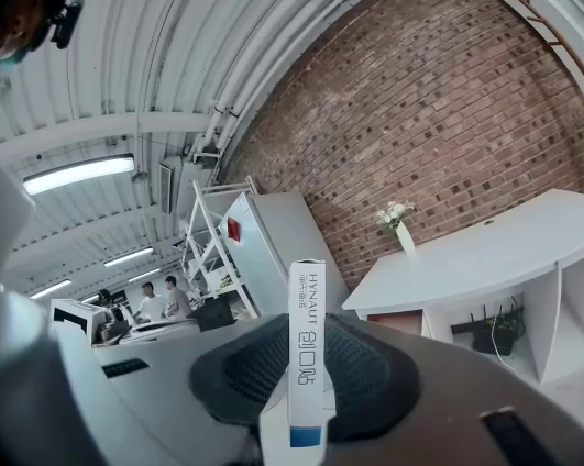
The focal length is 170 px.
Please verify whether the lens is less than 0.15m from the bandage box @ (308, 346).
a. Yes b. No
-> a
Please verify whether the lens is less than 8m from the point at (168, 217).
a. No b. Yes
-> b
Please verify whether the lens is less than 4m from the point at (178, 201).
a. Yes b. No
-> a
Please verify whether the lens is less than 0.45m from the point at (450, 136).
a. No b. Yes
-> a
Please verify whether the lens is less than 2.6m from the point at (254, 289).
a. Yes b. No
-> a
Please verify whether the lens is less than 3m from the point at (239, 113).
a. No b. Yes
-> b
